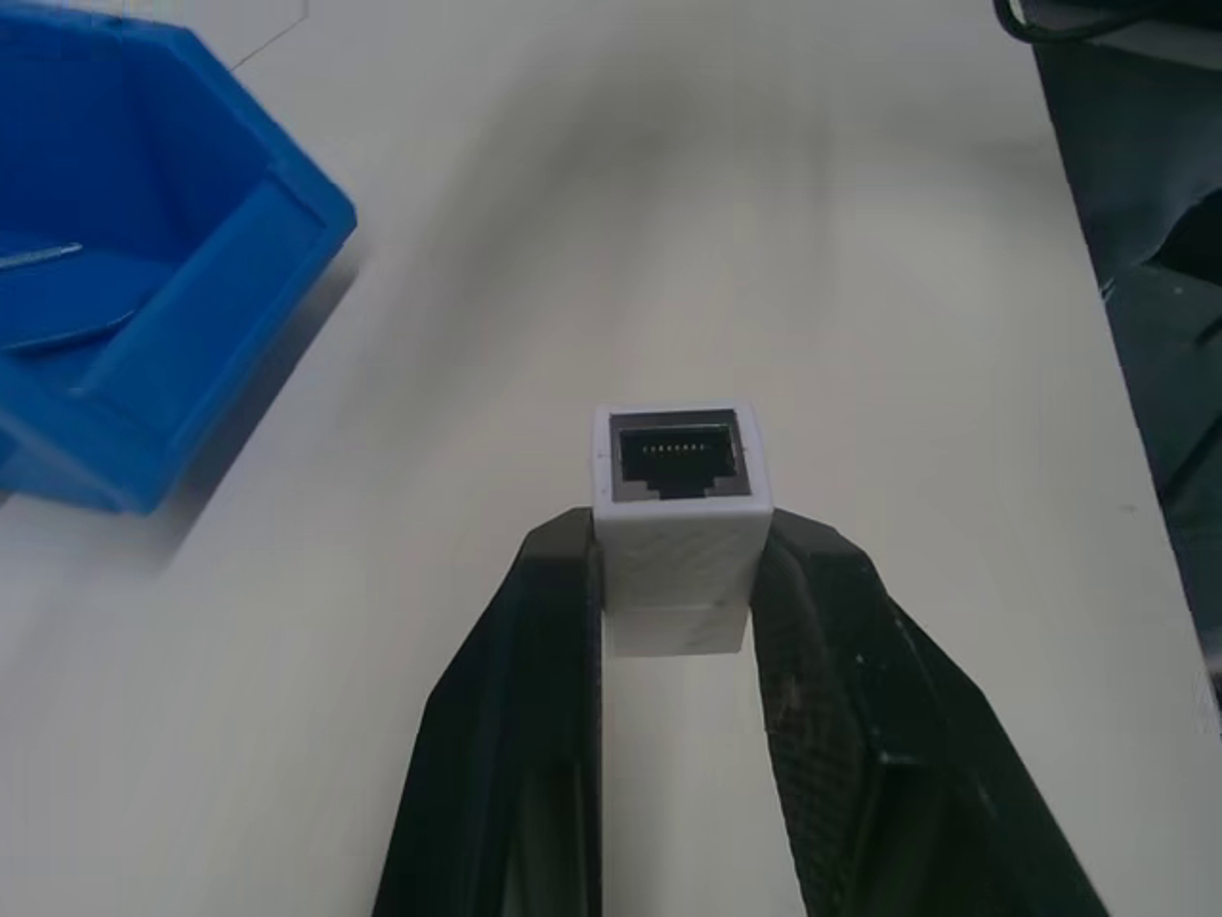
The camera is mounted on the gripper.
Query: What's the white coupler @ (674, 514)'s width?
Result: 2.0cm
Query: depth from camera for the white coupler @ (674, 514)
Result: 8.6cm
